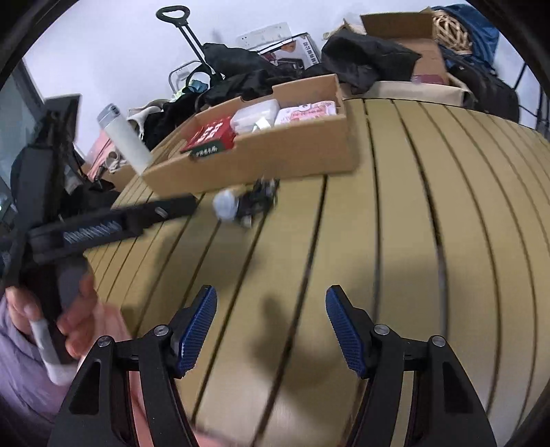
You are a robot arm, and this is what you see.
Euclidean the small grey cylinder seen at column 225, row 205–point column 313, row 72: 60.0 cm
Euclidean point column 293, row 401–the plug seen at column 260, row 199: 18.9 cm
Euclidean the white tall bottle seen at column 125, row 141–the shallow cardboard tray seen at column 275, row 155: 41.8 cm
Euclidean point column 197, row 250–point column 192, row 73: 83.9 cm
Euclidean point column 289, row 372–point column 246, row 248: 12.2 cm
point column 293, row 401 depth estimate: 11.1 cm
